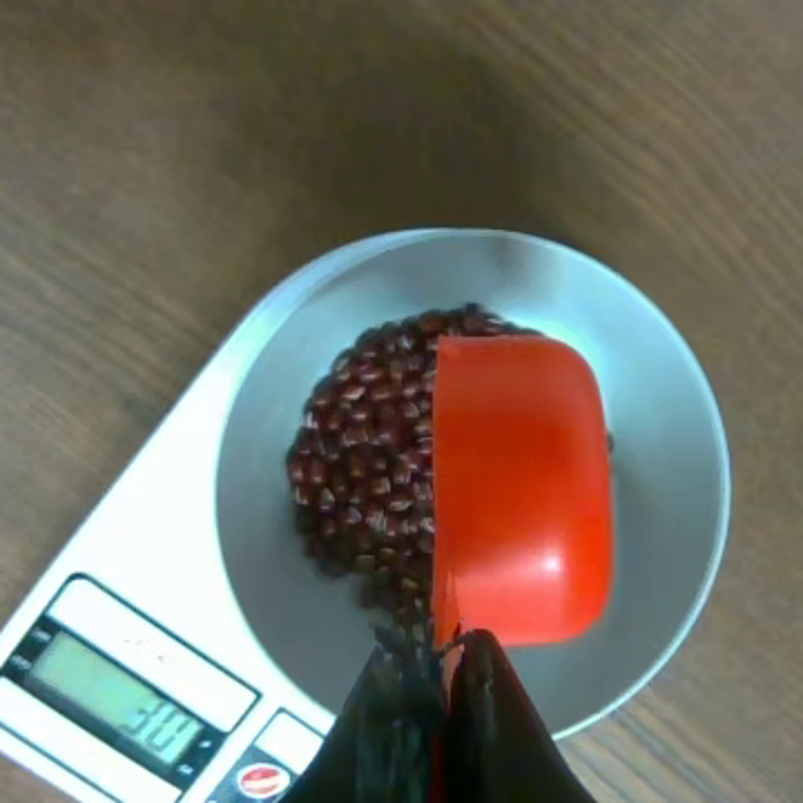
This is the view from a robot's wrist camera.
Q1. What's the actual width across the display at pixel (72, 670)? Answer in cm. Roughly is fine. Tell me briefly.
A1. About 2 cm, judging by the image.

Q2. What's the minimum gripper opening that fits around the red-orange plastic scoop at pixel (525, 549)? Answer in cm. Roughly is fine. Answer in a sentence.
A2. It's about 3 cm across.

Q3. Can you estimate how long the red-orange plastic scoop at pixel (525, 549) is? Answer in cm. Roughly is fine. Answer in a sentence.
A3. It's 5 cm long.

